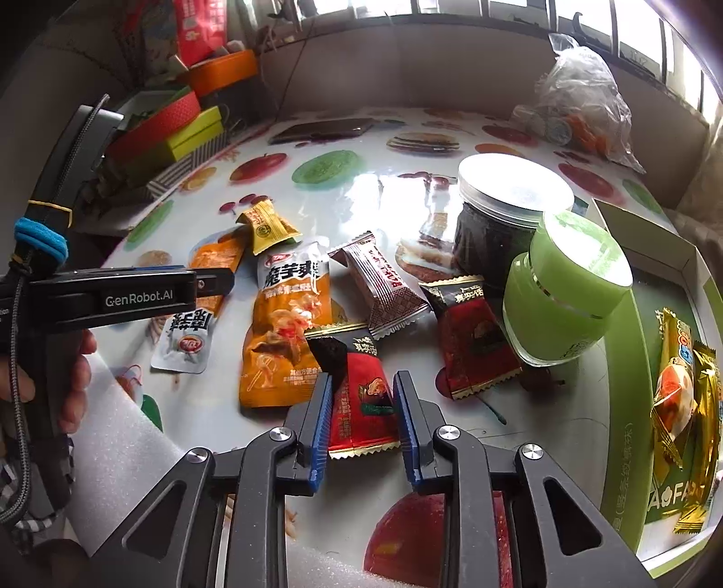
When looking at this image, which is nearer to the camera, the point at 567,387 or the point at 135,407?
the point at 567,387

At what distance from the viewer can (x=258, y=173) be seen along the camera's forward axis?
31.2cm

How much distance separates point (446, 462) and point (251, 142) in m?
0.56

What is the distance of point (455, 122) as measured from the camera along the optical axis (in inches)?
14.32

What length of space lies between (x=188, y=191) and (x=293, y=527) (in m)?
0.43

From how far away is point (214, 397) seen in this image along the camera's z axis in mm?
137

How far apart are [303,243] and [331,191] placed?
0.08m

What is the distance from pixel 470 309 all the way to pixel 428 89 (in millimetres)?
544

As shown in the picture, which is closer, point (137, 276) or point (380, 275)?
point (137, 276)

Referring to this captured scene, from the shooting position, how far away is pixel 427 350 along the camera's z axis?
0.14 meters

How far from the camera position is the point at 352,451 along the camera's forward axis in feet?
0.32

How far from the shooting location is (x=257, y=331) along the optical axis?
156 mm

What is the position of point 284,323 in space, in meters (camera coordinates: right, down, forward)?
(-0.041, 0.009, 0.149)

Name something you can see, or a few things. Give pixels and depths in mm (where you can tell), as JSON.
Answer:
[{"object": "yellow packet", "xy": [267, 226], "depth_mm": 199}, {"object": "green jar", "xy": [565, 290], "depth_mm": 84}, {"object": "clear lid", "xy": [511, 213]}, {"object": "green box", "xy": [633, 407]}, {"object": "red-and-black packet", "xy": [362, 407], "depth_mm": 105}, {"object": "brown-and-white packet", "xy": [384, 290], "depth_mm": 143}]

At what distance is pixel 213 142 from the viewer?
0.45 meters

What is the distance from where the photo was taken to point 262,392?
131 mm

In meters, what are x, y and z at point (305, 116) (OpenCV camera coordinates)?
(-0.120, -0.418, 0.494)
